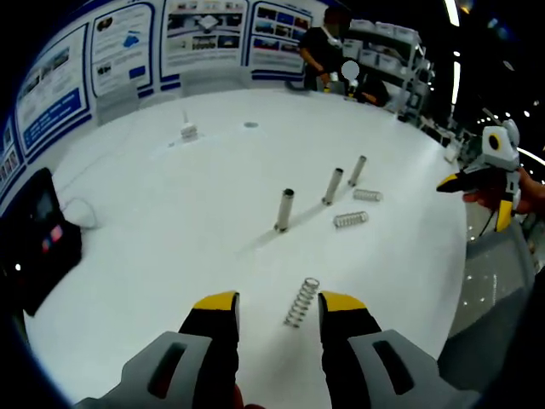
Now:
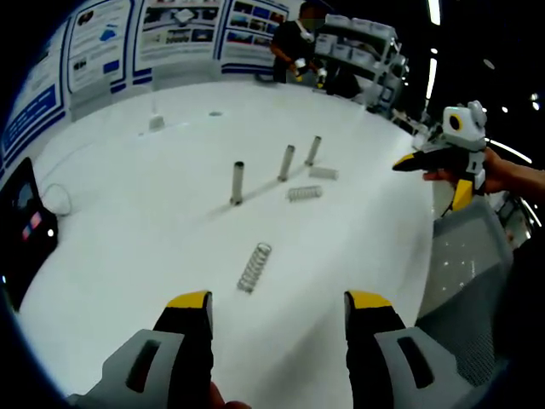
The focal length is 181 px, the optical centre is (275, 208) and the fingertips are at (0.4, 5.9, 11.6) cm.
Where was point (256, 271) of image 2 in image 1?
[303, 307]
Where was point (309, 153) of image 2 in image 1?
[353, 173]
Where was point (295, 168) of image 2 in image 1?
[339, 190]
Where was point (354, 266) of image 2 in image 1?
[396, 294]
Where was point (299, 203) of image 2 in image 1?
[345, 230]
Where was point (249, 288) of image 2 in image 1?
[296, 324]
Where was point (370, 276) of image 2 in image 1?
[408, 304]
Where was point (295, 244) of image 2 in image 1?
[342, 277]
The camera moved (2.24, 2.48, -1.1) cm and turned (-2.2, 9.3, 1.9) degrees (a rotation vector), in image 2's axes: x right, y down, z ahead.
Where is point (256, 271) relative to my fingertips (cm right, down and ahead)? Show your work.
In image 1: (303, 307)
Lens distortion: too large to triangulate
Estimated depth ≈ 16.7 cm
Right of the camera ≈ -1.8 cm
Down from the camera ≈ 6.1 cm
Offset = (right, down, depth) - fingertips = (-1.8, 6.1, 16.7) - (0.4, 5.9, 11.6) = (-2.2, 0.2, 5.1) cm
If I closed now, would that point be between the fingertips? no
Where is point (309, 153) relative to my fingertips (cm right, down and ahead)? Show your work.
In image 1: (353, 173)
Lens distortion: small
Corrected for the turn = (353, 173) rotated by (2.2, -9.3, -1.9) degrees = (319, 166)
Disparity in y = 166 - 153 = 13 px
Pixels from centre = 166 - 208 = -42 px
Depth = (focal length * move down - pixels from centre * move ahead) / disparity = (181 * 2.48 - (-42) * (-1.1)) / 13 = (448.88 - 46.2) / 13 = 402.68 / 13 = 31.0 cm
Right of the camera ≈ 6.1 cm
Down from the camera ≈ -9.8 cm
Offset = (right, down, depth) - fingertips = (6.1, -9.8, 31.0) - (0.4, 5.9, 11.6) = (5.7, -15.7, 19.4) cm
If I closed now, would that point be between the fingertips? no
